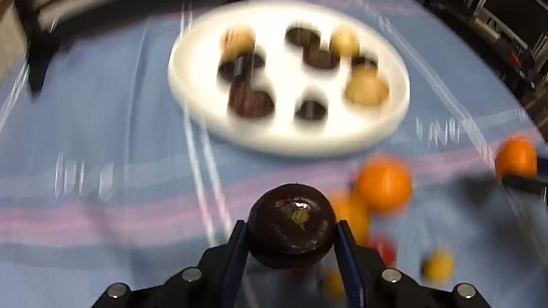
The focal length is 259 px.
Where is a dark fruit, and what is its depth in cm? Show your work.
Location: (291, 225)
Edge pixels: (247, 227), (335, 225)
Apparent size = sqrt((335 - 247)**2 + (227 - 225)**2) = 88 px
True size ~ 3.9 cm
Depth = focal length * true size / apparent size = 259 * 3.9 / 88 = 11.5 cm
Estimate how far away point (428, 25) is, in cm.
40.4
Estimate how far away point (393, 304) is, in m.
0.062
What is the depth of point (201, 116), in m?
0.188
